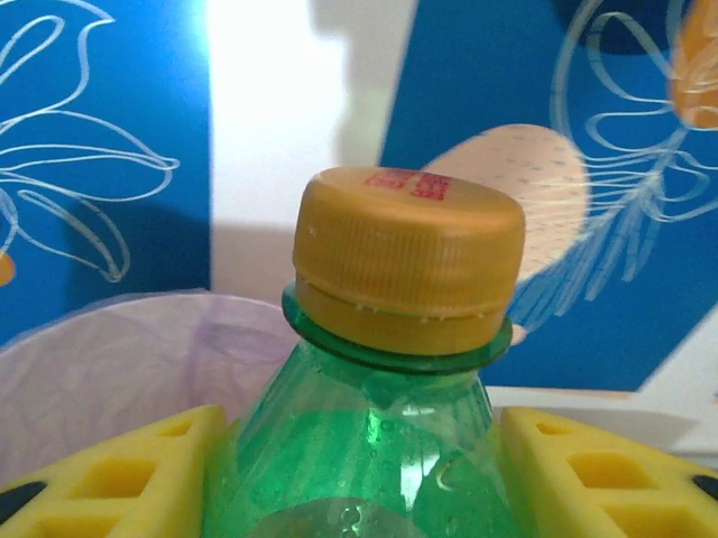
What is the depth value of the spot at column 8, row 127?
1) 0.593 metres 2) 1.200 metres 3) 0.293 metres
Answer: 3
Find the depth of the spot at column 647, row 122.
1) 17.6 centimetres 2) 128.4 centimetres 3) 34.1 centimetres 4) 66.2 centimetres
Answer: 3
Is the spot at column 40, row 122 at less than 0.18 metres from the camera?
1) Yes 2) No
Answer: 2
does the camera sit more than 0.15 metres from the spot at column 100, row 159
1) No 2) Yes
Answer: 2
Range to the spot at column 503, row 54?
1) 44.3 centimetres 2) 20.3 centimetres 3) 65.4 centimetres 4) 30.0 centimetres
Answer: 4
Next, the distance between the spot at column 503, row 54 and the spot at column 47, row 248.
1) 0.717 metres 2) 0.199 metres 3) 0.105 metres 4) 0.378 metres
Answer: 4
